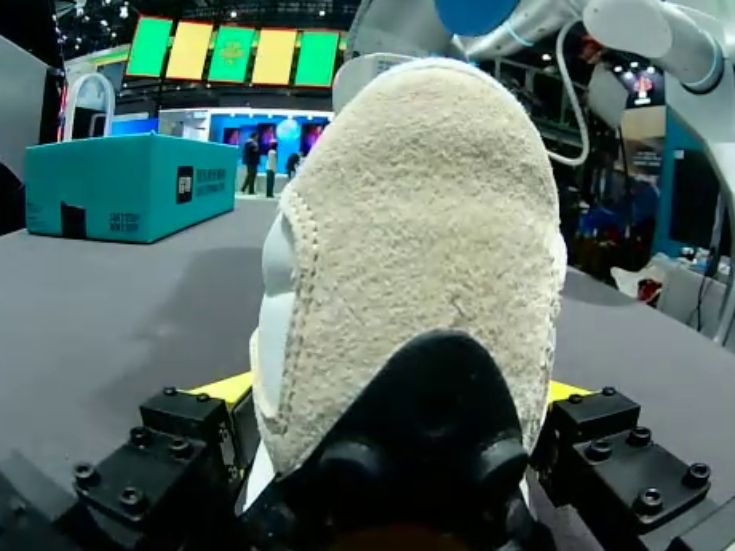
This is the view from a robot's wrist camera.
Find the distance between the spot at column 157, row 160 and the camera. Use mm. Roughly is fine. about 356 mm
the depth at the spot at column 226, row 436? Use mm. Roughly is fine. about 76 mm
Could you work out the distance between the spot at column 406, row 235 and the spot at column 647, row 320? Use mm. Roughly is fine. about 357 mm
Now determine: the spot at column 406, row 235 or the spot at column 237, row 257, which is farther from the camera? the spot at column 237, row 257
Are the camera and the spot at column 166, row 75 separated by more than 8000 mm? no
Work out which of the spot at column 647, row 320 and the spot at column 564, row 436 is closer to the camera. the spot at column 564, row 436
